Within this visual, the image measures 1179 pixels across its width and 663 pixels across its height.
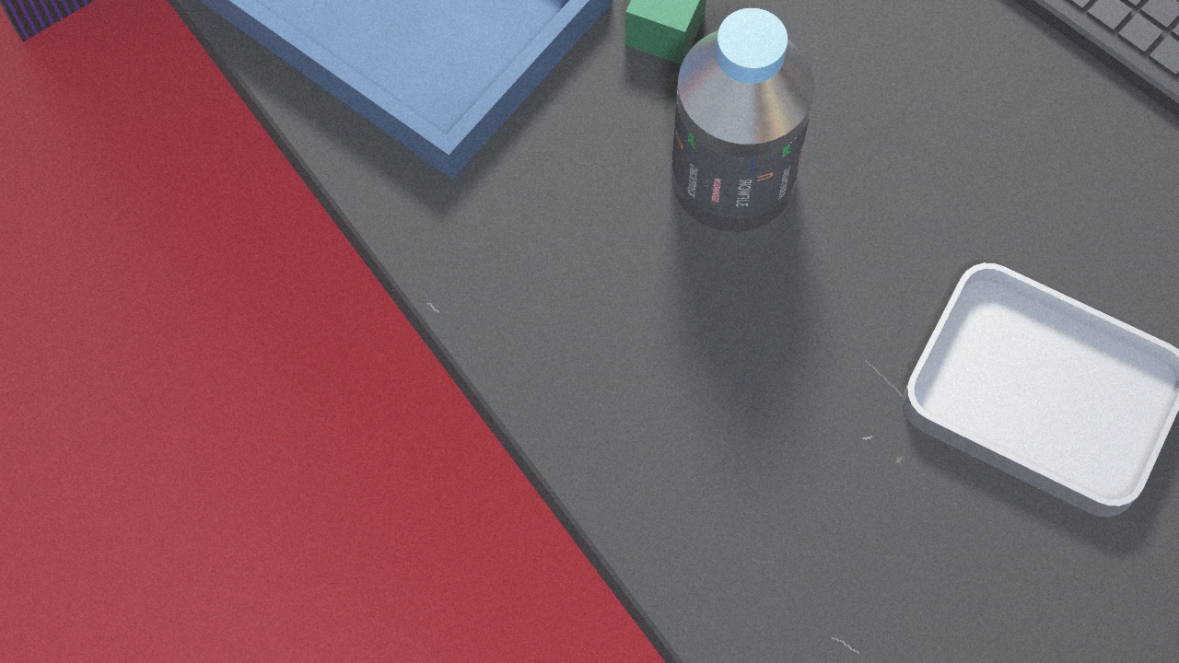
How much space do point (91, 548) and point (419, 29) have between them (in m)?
0.98

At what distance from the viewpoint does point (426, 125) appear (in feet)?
3.00

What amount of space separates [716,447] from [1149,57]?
0.30 m

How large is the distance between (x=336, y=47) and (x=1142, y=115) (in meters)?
0.41

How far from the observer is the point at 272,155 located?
6.383ft

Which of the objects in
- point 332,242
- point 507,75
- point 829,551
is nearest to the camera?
point 829,551

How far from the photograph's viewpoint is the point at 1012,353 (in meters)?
0.89

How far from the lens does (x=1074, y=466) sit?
869 millimetres

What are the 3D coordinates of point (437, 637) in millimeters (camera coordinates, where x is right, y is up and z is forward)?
(-141, -284, 1750)

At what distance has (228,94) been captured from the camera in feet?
6.47

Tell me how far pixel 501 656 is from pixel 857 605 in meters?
0.94

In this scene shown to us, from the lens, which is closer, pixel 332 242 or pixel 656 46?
pixel 656 46

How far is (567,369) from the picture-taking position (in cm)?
89.2

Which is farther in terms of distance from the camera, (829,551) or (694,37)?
(694,37)

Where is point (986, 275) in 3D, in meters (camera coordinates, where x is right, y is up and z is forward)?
(0.189, 0.027, 0.900)

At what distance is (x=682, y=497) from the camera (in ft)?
2.85

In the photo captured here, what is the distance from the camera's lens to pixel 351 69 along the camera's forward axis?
926mm

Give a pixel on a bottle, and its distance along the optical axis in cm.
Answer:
[741,122], 83.2 cm
